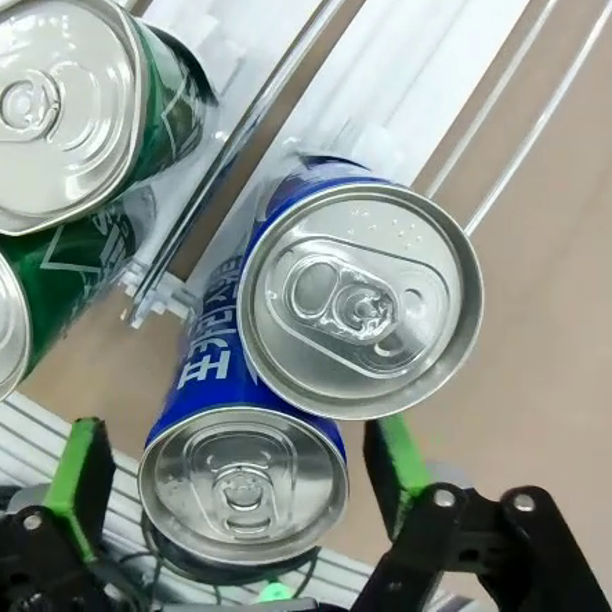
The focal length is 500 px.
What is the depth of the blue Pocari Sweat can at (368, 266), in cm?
10.3
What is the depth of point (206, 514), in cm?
11.6
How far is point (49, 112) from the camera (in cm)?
8.5
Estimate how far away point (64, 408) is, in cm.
27.0
